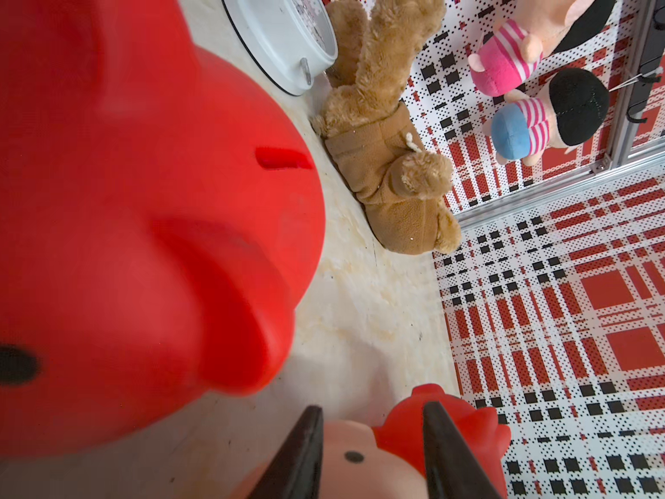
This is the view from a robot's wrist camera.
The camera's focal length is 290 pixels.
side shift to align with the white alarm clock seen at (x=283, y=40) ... 8 centimetres to the left
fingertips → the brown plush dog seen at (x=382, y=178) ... 28 centimetres
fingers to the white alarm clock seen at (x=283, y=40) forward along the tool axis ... 26 centimetres
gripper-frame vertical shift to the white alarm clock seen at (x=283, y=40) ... 13 centimetres up
